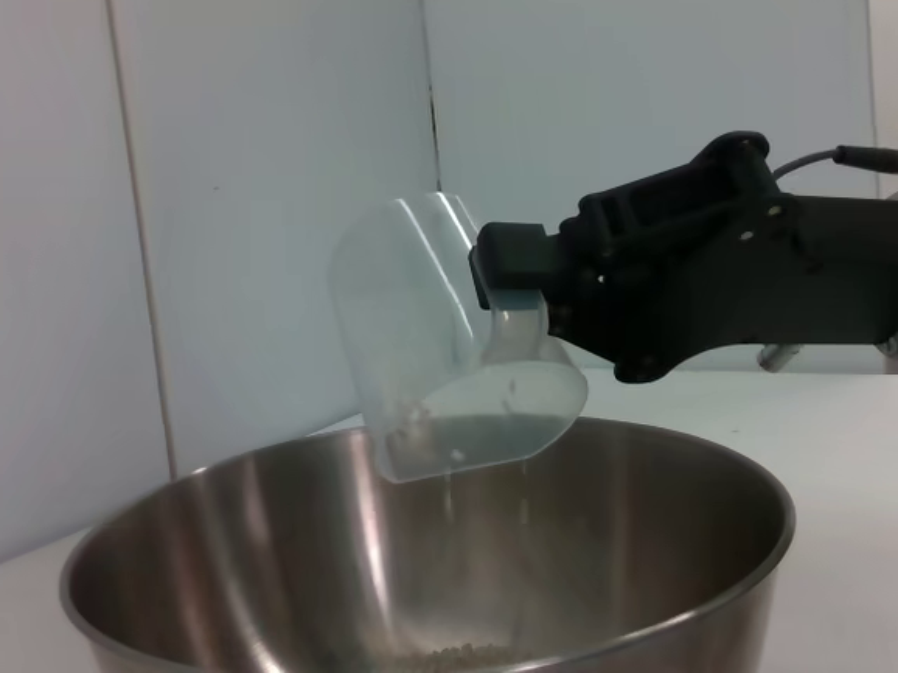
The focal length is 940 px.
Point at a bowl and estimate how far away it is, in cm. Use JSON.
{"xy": [634, 547], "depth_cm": 35.2}
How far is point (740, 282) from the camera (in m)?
0.332
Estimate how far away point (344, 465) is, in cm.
40.4
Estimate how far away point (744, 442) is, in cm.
64.0
